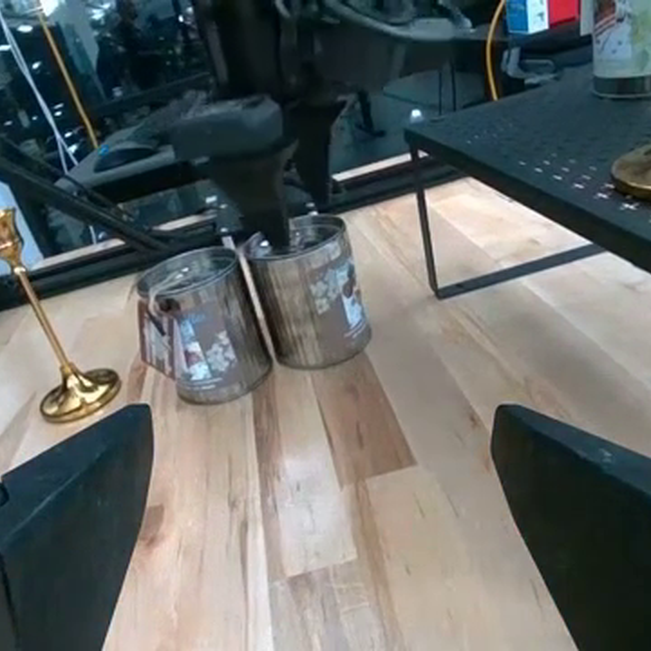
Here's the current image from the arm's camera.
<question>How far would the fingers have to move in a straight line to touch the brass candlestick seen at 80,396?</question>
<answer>~39.6cm</answer>
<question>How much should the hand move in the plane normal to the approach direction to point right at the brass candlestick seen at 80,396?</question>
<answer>left by 17.1cm / down by 15.8cm</answer>
